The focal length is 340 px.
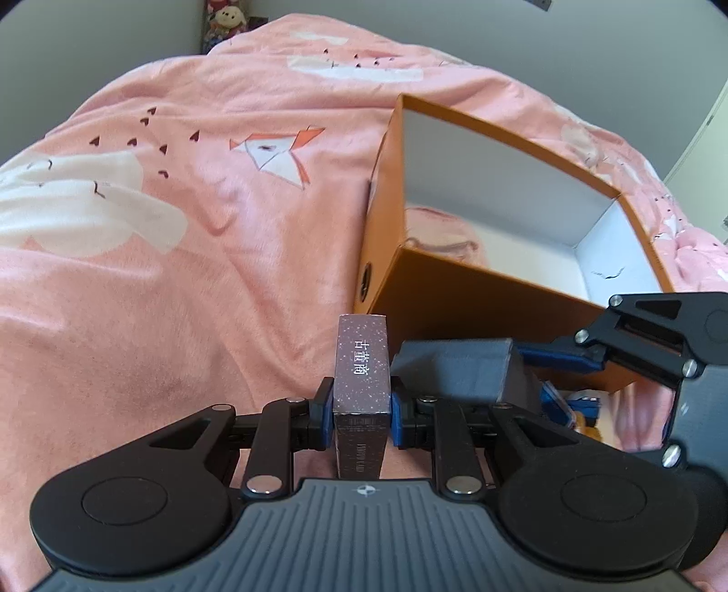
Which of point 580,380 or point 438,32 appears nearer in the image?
point 580,380

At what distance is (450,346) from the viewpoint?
18.0 centimetres

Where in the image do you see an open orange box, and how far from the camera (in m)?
(460, 296), 0.175 m

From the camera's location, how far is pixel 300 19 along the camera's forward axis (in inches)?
26.57

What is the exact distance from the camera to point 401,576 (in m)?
0.039

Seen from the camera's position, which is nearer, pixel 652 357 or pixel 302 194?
pixel 652 357

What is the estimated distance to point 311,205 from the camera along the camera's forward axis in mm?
282

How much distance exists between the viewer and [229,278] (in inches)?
8.75

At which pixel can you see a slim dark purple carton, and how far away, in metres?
(362, 364), 0.138 metres

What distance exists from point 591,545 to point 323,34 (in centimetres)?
97.3

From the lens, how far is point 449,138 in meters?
0.307

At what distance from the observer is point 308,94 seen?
36.1cm

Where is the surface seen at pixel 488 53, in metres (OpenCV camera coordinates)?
(0.707, -1.436, 1.457)

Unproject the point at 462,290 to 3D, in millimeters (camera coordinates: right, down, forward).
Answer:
(51, -7, 172)

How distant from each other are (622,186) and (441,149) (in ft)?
2.452

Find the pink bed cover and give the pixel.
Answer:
(191, 283)

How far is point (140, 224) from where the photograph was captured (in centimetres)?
17.0

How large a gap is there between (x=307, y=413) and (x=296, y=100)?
0.386 meters

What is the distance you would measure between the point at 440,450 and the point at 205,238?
0.723ft
